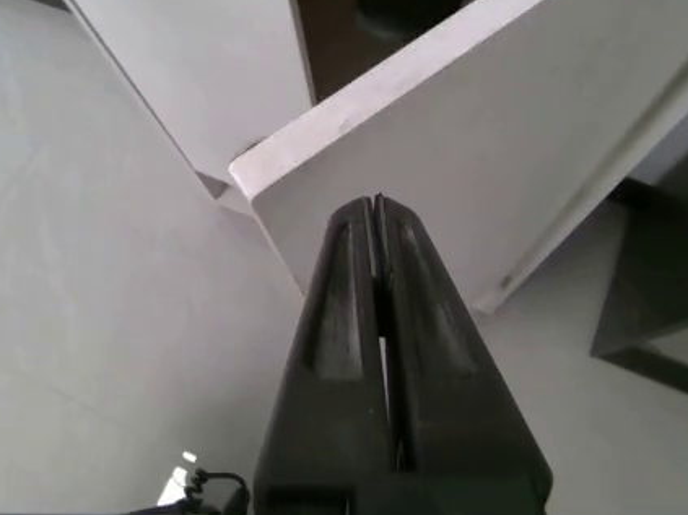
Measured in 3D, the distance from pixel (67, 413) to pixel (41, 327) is 7.0 inches.
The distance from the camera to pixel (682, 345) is 28.5 inches.
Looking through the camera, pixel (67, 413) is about 39.0 inches away.
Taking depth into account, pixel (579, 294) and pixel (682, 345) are 9.8 inches apart.
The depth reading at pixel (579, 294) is 38.1 inches.
